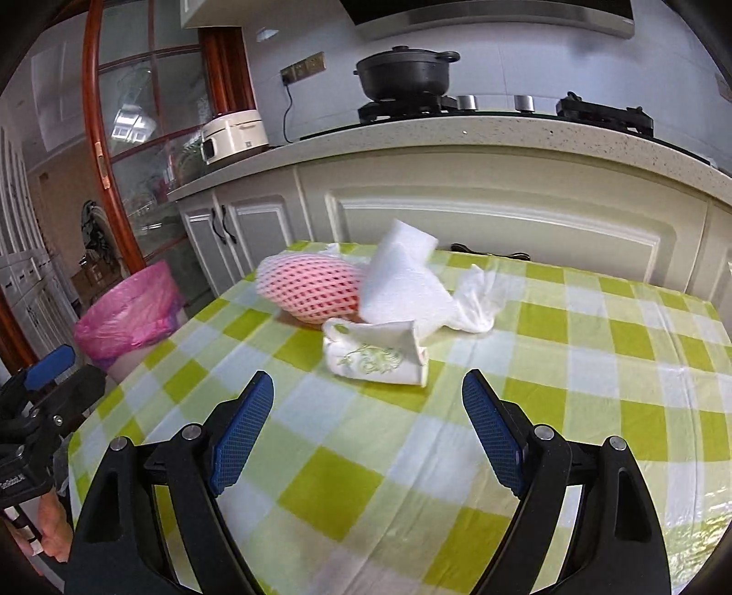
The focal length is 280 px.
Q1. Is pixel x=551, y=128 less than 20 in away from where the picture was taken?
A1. yes

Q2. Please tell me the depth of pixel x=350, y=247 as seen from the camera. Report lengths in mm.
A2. 488 mm

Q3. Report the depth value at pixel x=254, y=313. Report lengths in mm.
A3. 369 mm

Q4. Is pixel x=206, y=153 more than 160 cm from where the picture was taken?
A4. no

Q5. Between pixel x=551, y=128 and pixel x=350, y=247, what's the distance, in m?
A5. 0.373 m

